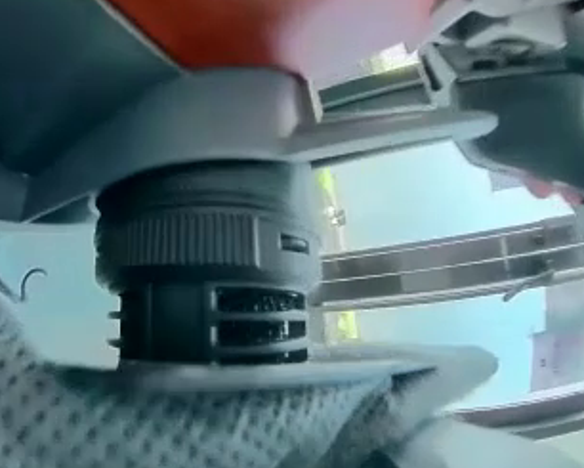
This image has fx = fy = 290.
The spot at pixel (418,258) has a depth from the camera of 4 feet.
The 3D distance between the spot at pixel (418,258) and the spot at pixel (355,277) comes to 1 foot.
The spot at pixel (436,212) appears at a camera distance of 4 feet.
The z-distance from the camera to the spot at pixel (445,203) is 4 feet.
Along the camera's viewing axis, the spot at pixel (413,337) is 4 feet out.
